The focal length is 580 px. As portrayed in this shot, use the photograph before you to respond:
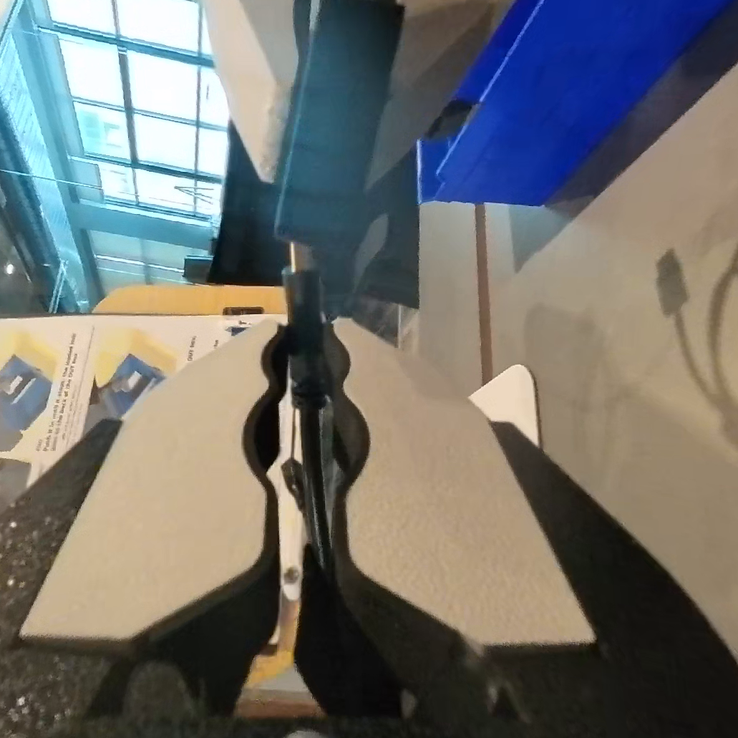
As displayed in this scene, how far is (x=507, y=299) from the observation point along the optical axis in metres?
0.526

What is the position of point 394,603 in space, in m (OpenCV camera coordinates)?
(0.002, 0.027, 0.069)

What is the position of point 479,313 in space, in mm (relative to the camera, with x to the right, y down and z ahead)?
(102, -54, 580)

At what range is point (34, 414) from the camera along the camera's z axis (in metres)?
0.492

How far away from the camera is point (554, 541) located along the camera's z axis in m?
0.079

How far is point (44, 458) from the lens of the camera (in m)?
0.474

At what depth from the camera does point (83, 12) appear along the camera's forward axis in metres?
4.199

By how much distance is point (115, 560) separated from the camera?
2.71 inches

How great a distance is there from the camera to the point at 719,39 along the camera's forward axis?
341mm

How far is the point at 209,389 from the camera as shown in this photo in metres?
0.100

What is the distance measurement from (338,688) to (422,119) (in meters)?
0.106

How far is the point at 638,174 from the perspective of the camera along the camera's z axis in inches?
15.25

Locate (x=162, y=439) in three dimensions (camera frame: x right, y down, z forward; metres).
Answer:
(-0.033, 0.011, 0.088)
